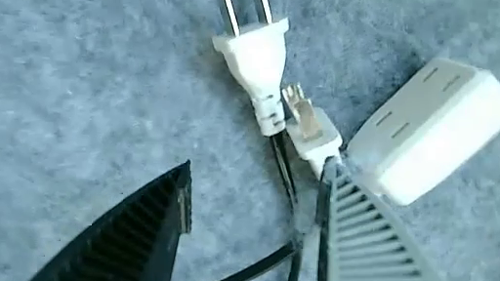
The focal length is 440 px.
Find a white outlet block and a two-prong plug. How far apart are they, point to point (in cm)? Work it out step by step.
White outlet block: pixel (432, 130), depth ≈ 13.6 cm
Two-prong plug: pixel (255, 54), depth ≈ 14.4 cm
Offset in the image plane ≈ 5.9 cm
Depth offset = 14.4 - 13.6 = 0.8 cm
Distance = √(offset in the image plane² + depth offset²) = √(5.9² + 0.8²) = 6.0 cm
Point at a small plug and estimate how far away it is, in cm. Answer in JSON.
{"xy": [309, 130], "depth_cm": 15.5}
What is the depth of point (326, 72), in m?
0.16
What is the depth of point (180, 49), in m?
0.15
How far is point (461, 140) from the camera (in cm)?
13.8
